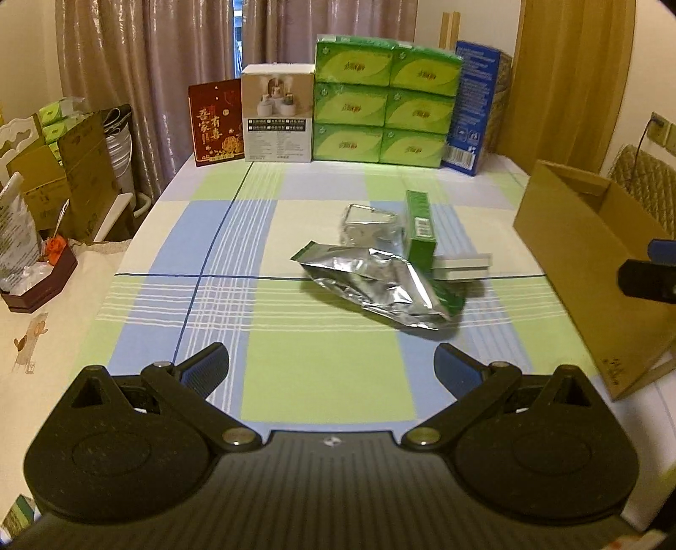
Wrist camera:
<question>Out of the spot at column 328, row 316 and the spot at column 123, row 90, which is closer in?
[A] the spot at column 328, row 316 [B] the spot at column 123, row 90</question>
<answer>[A] the spot at column 328, row 316</answer>
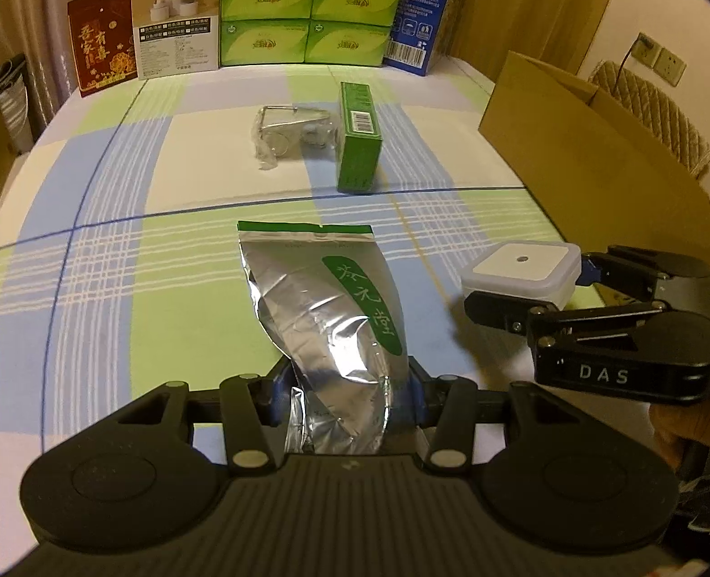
<question>Out of the spot at column 224, row 252 and the spot at column 163, row 55, which is closer in?
[A] the spot at column 163, row 55 [B] the spot at column 224, row 252</question>
<answer>[B] the spot at column 224, row 252</answer>
